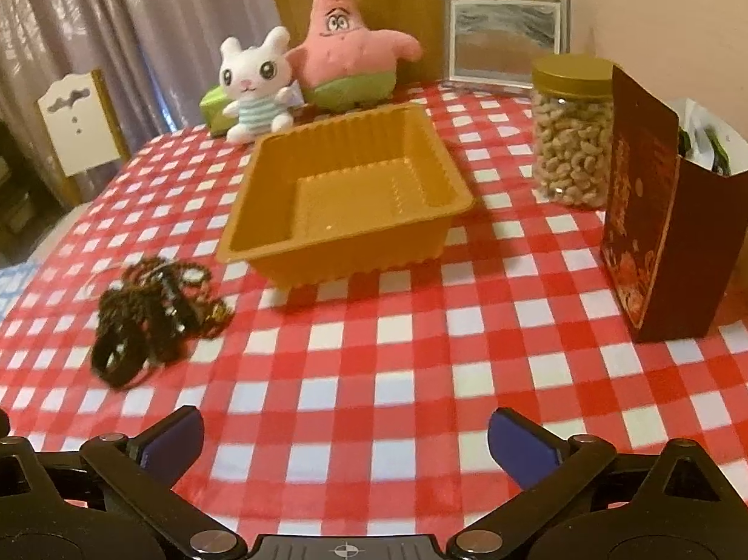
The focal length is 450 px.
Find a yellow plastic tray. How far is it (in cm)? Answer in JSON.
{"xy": [365, 191], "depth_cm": 49.4}
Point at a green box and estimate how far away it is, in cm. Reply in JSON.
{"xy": [213, 100], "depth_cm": 69.5}
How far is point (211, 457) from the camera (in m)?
0.286
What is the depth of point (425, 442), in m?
0.262
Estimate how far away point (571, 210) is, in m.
0.391
